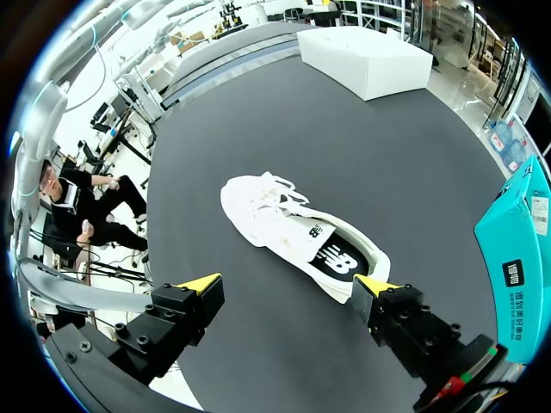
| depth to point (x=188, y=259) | 323 millimeters |
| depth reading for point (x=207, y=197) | 367 millimeters |
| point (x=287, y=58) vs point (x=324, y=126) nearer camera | point (x=324, y=126) |
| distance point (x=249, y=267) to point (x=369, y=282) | 235 millimeters |
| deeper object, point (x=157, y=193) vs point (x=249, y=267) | point (x=157, y=193) |
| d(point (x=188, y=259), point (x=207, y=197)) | 140 millimeters |
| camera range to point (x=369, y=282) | 96 millimeters |
